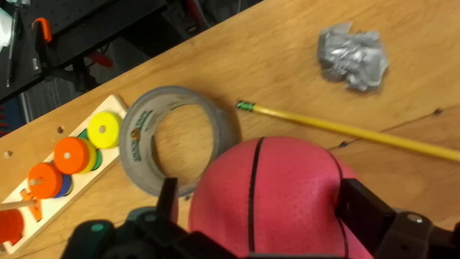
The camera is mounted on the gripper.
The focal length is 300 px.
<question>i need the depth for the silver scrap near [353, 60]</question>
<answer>Approx. 8.7 inches.</answer>
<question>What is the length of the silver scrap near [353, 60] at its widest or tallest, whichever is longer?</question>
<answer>Approx. 2.0 inches.</answer>
